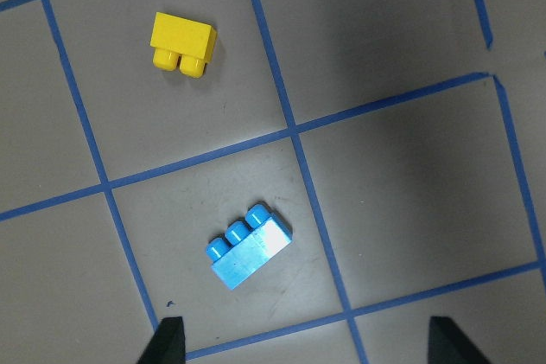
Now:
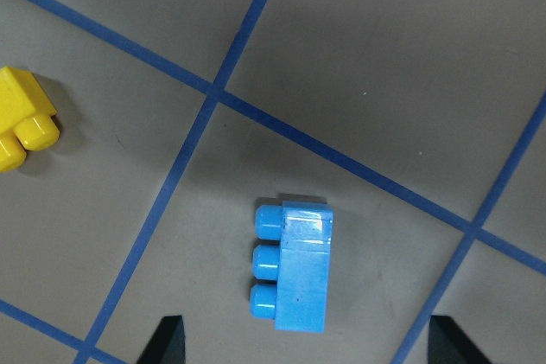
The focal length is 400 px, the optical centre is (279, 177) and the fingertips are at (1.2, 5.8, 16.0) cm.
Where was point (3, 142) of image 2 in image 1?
[172, 57]
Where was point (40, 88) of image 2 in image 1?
[211, 45]
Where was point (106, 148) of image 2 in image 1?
[216, 103]
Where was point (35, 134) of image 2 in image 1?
[190, 67]
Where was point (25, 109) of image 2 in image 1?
[199, 53]
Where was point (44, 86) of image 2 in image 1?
[216, 45]
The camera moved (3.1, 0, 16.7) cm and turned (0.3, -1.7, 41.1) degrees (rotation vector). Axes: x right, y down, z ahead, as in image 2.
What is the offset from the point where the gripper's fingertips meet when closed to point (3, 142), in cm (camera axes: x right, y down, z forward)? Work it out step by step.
Same point in image 1: (172, 57)
Lens distortion: small
Corrected for the turn = (172, 57) rotated by (-0.3, 1.7, -41.1) degrees = (133, 155)
Shift in x = 133 - 3 = 130 px
Pixels from centre = 133 - 279 = -146 px
Depth = (focal length * move right - pixels from centre * move ahead) / shift = (400 * 3.1 - (-146) * 16.7) / 130 = (1240 - (-2438.2)) / 130 = 3678.2 / 130 = 28.3 cm
Right of the camera: about -19.7 cm
Down from the camera: about -2.5 cm
Offset = (right, down, depth) - fingertips = (-19.7, -2.5, 28.3) - (1.2, 5.8, 16.0) = (-20.9, -8.3, 12.3) cm
Would the fingertips close on that exact spot? no
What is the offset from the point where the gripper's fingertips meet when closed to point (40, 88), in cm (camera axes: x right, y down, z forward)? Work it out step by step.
Same point in image 1: (211, 45)
Lens distortion: small
Corrected for the turn = (211, 45) rotated by (-0.3, 1.7, -41.1) degrees = (154, 121)
Shift in x = 154 - 40 = 114 px
Pixels from centre = 154 - 279 = -125 px
Depth = (focal length * move right - pixels from centre * move ahead) / shift = (400 * 3.1 - (-125) * 16.7) / 114 = (1240 - (-2087.5)) / 114 = 3327.5 / 114 = 29.2 cm
Right of the camera = (x - centre x) * depth / focal length = (40 - 279) * 29.2 / 400 = -17.4 cm
Down from the camera = (y - centre y) * depth / focal length = (88 - 177) * 29.2 / 400 = -6.5 cm
Offset = (right, down, depth) - fingertips = (-17.4, -6.5, 29.2) - (1.2, 5.8, 16.0) = (-18.6, -12.3, 13.2) cm
Would the fingertips close on that exact spot? no
